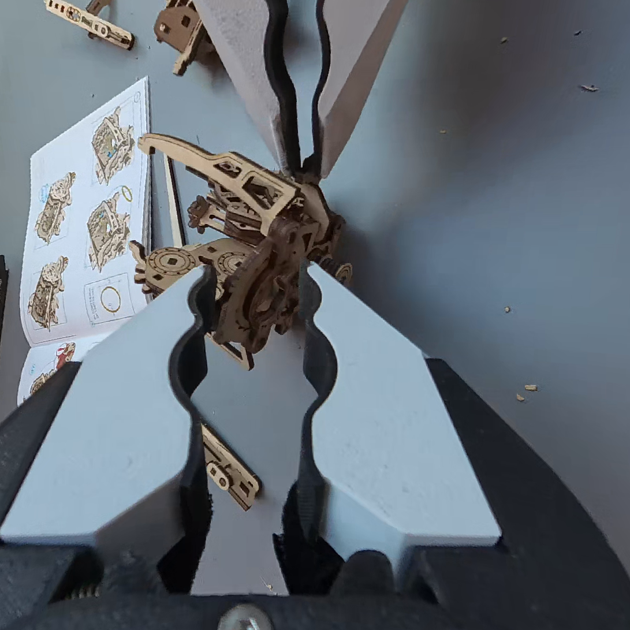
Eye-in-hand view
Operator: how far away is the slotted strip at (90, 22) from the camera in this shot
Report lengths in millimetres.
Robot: roughly 273 millimetres
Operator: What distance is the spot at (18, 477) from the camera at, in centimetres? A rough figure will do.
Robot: roughly 7 centimetres
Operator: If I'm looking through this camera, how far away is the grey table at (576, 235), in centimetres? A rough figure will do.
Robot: roughly 16 centimetres
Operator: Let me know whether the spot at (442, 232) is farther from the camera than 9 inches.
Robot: no
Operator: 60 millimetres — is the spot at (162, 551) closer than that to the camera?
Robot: no
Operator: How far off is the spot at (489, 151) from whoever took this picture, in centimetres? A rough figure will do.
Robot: roughly 17 centimetres
